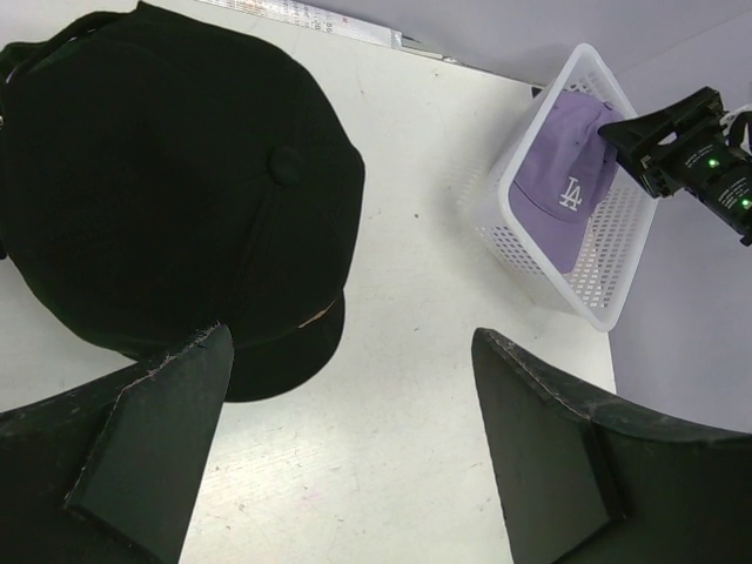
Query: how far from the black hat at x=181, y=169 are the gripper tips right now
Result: 9.7 cm
